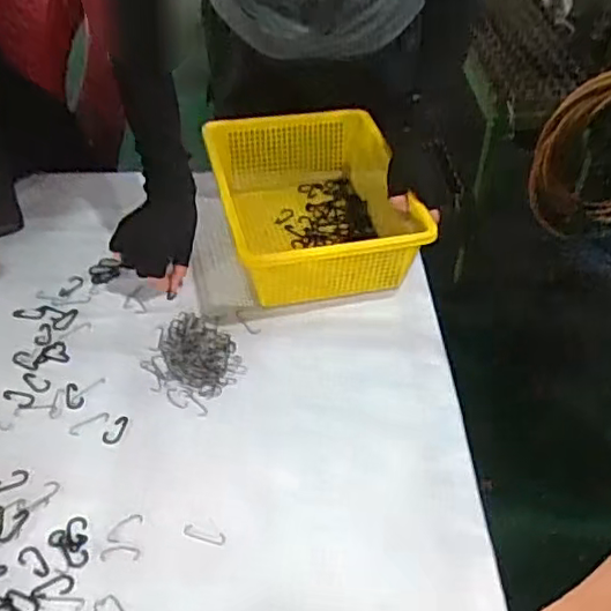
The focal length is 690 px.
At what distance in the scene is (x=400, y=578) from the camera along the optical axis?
0.62 metres

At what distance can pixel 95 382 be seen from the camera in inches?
30.63

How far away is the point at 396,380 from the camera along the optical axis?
0.80 meters

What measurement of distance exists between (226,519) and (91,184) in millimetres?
597

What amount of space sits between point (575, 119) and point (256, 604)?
1.24 metres

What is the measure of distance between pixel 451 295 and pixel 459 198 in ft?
1.07

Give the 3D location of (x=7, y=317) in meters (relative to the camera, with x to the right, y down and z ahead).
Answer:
(-0.360, 0.018, 0.862)

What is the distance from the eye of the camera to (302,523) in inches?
26.26

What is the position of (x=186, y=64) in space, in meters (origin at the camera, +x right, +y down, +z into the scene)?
(-0.188, -0.382, 1.175)

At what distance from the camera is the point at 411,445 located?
72.9 centimetres

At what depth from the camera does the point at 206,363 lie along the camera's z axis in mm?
800

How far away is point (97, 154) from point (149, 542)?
766 millimetres

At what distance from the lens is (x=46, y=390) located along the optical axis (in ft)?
2.53

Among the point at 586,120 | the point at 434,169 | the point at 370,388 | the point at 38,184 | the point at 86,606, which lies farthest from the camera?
the point at 434,169

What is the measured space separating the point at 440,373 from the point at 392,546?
0.755 ft

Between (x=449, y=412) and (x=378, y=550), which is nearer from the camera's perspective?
(x=378, y=550)

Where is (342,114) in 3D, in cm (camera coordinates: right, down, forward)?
(5.4, -26.2, 100.2)

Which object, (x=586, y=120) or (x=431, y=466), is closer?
(x=431, y=466)

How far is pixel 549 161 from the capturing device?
1541 mm

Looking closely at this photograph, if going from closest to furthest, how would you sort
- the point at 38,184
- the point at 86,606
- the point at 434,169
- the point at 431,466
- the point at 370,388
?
1. the point at 86,606
2. the point at 431,466
3. the point at 370,388
4. the point at 38,184
5. the point at 434,169

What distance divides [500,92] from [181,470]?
110.5cm

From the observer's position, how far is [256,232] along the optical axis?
3.156 ft
